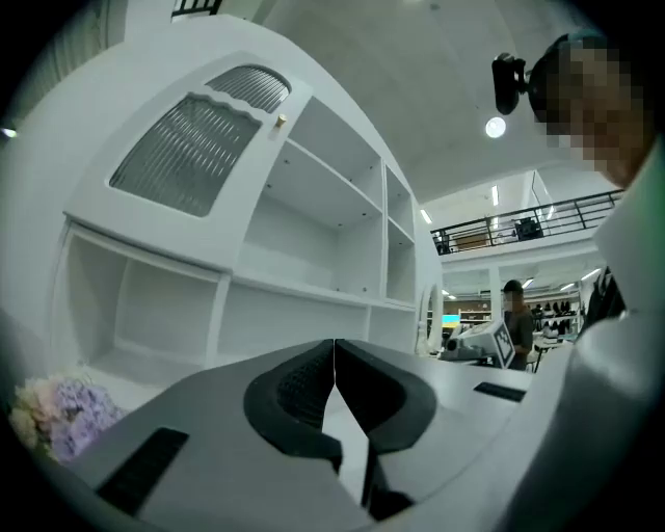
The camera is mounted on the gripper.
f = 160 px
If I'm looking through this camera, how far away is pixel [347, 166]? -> 69.6cm
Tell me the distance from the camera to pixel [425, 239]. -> 173.0cm
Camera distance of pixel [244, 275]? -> 23.2cm
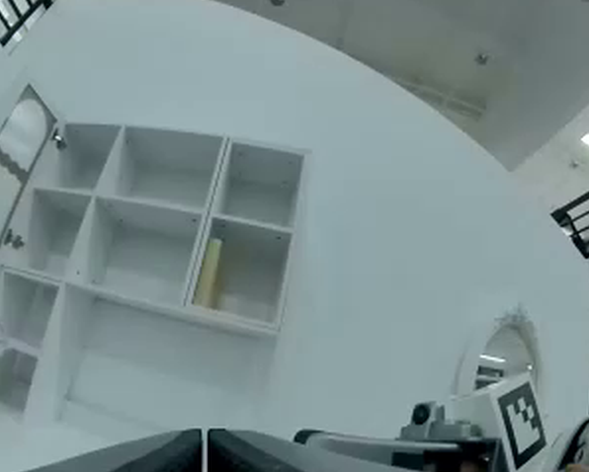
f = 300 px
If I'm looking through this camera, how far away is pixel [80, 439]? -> 65.9cm
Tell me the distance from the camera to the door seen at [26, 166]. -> 79.8cm
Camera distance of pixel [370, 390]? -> 107.7cm
